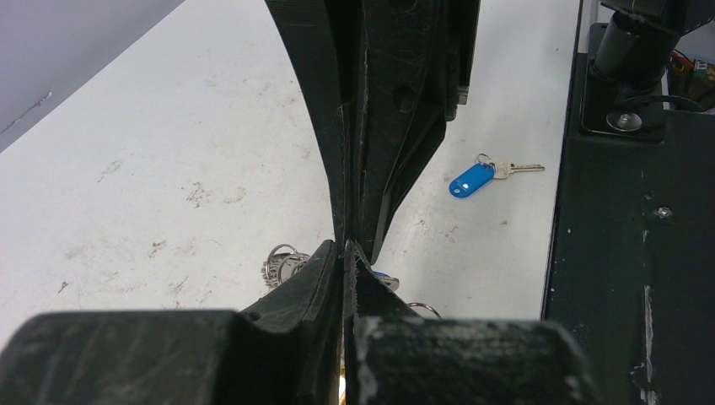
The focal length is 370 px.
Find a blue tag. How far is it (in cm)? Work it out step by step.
Location: (477, 176)
Edges: (451, 194), (491, 166)
Apparent span = √((491 - 451)² + (194 - 166)²) = 49 px
Real span ≈ 4.8 cm
Distance from the camera = focal length · real span / apparent span = 370 · 4.8 / 49 = 36.2 cm
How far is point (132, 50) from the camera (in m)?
0.629
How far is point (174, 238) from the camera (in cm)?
36.7
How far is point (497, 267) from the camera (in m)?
0.296
